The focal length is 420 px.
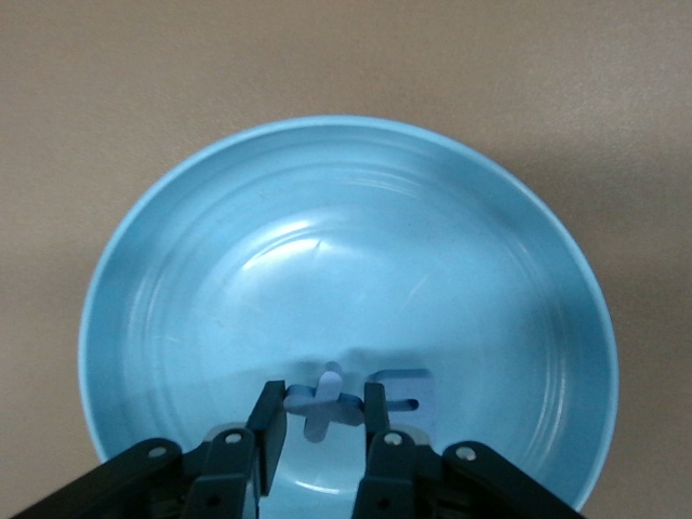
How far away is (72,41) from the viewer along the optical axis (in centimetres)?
16.7

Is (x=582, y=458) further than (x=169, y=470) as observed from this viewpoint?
Yes

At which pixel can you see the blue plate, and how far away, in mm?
[346,314], 174 mm

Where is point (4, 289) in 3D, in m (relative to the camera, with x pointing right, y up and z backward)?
(-0.156, -0.011, -0.188)

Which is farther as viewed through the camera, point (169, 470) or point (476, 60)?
point (476, 60)

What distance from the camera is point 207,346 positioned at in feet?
0.593

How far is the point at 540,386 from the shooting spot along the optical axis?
0.540 feet

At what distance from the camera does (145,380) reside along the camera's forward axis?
0.589ft

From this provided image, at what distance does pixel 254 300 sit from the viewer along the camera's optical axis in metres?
0.176

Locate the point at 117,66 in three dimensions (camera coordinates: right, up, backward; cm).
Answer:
(-9.4, 8.0, -16.7)

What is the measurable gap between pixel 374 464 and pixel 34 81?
0.196 m

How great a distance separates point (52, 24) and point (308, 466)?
213 millimetres

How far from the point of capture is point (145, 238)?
0.524 ft

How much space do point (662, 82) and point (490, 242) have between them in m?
0.085

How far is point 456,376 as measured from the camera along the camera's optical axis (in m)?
0.173

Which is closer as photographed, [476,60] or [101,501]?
[101,501]

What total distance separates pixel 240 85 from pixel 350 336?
0.110 meters

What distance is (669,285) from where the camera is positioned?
165 millimetres
